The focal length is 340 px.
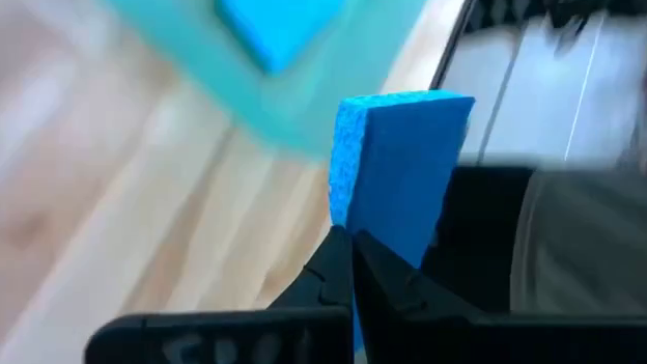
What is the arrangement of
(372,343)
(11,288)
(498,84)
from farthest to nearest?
(498,84) → (11,288) → (372,343)

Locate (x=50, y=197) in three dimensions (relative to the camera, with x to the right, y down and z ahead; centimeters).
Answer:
(-14.9, 0.8, 18.1)

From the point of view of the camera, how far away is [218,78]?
0.236m

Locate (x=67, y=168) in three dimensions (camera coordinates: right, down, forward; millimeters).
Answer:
(-142, -7, 185)

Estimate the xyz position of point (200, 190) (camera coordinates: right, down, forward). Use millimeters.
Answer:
(-86, 6, 235)

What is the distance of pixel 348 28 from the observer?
1.026 ft

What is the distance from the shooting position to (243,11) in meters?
0.229

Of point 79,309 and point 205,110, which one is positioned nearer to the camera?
point 79,309

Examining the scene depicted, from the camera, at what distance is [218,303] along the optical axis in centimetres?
25.0

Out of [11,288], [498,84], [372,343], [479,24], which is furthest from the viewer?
[498,84]

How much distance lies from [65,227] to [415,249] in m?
0.189

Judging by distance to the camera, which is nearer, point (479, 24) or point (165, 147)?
point (165, 147)

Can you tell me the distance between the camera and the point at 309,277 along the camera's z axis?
0.072 meters

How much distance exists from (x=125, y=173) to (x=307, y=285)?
18.1cm

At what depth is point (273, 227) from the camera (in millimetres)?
276

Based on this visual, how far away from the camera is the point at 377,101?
0.102 meters

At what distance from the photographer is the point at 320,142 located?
0.302 metres

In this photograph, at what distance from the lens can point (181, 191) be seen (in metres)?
0.226

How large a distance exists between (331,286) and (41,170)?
19.0 cm

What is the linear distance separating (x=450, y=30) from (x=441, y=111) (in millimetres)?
380

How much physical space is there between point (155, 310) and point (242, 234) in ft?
0.250

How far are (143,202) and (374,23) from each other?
26.7 cm
